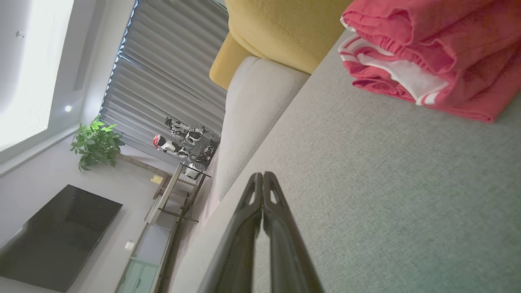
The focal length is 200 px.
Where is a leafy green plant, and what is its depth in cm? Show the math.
Location: (95, 144)
Opposite edges: (88, 125), (106, 164)
Size in the image = √((106 − 88)² + (164 − 125)²) = 43 px
Physical size ≈ 67.2 cm
Distance = focal length × physical size / size in the image = 200 × 67.2 / 43 = 312.6 cm
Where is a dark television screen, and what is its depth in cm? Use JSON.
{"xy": [57, 235], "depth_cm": 207.1}
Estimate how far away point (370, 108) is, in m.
0.212
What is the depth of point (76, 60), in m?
2.836
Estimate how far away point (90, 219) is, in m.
2.408
